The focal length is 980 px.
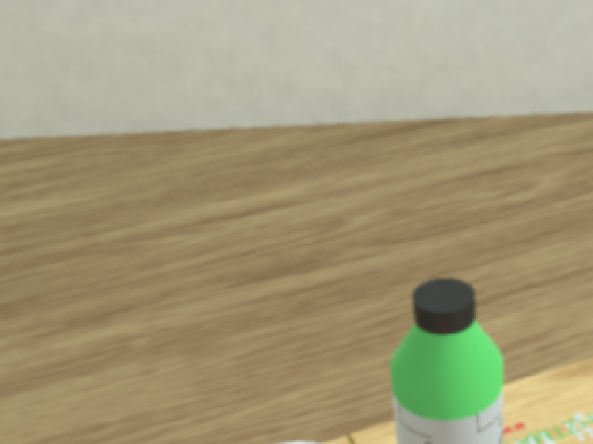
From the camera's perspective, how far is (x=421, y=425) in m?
0.47

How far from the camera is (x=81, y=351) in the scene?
219.7cm

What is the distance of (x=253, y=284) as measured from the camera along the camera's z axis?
2345 mm

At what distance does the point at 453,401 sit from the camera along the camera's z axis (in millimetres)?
460

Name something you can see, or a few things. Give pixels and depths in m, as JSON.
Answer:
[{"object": "bottle", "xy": [449, 411], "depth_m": 0.464}]
